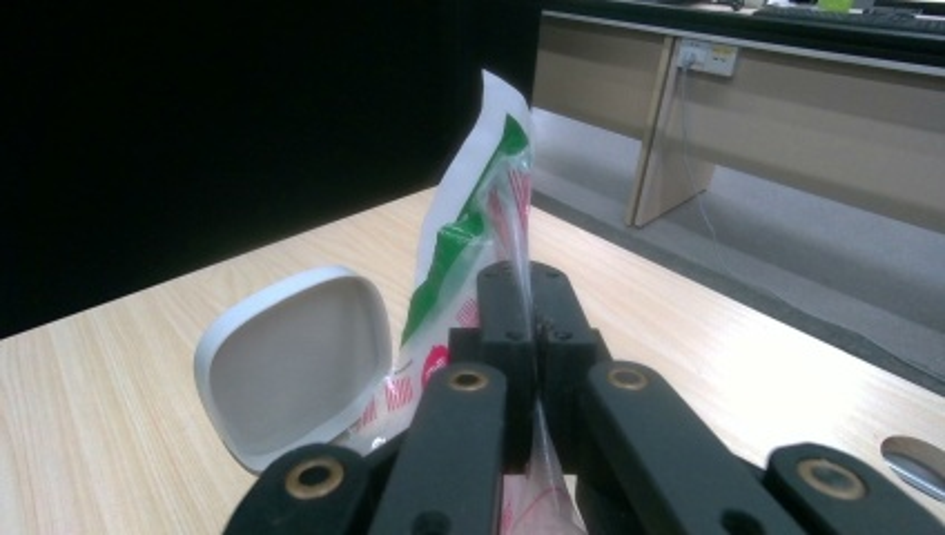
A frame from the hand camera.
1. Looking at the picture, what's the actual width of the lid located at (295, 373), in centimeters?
7.6 centimeters wide.
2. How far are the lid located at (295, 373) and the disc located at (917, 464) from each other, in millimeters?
396 millimeters or so.
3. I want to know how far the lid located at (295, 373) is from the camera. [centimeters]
About 18.6 centimeters from the camera.
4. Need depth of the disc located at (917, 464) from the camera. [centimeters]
That's 31.8 centimeters.
